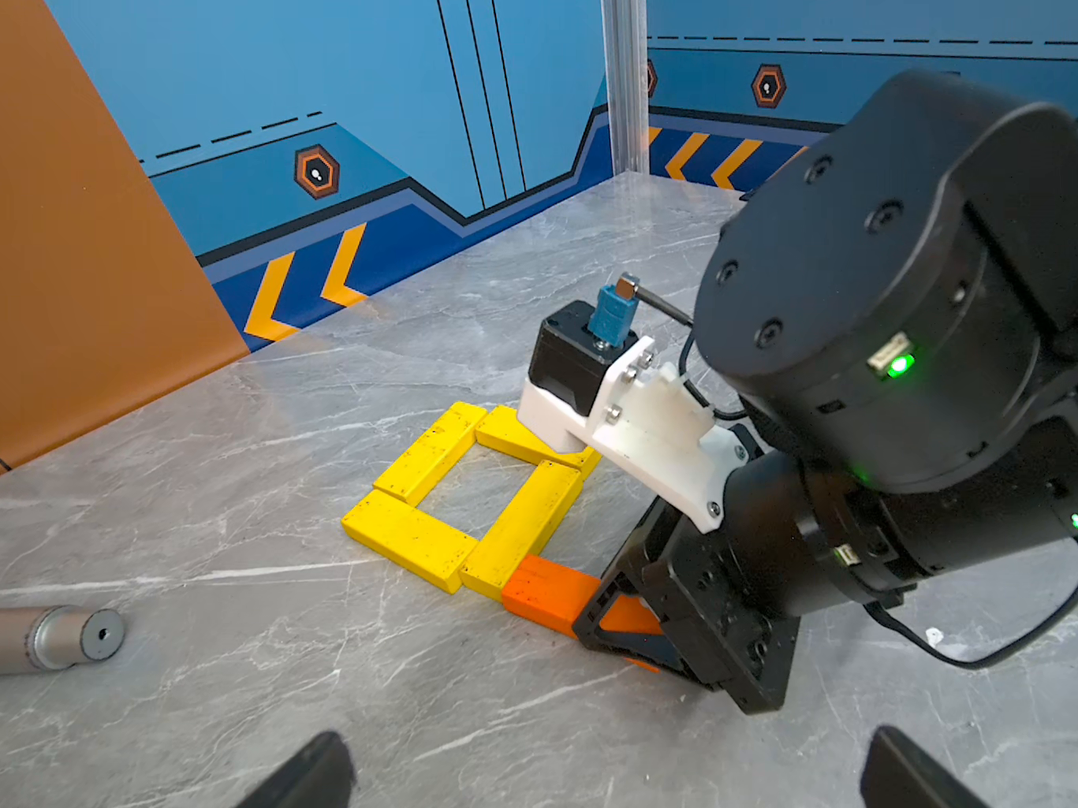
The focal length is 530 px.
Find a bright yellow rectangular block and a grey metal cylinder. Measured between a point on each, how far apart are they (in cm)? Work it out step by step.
Bright yellow rectangular block: pixel (534, 513), depth ≈ 32.0 cm
Grey metal cylinder: pixel (13, 631), depth ≈ 27.2 cm
Gap in the image plane ≈ 26.6 cm
Depth gap = 32.0 - 27.2 = 4.8 cm
Total distance = sqrt(gap in the image plane^2 + depth gap^2) = sqrt(26.6^2 + 4.8^2) = 27.0 cm
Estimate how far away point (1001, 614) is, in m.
0.268
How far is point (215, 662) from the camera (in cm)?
28.3
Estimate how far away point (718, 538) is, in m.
0.194
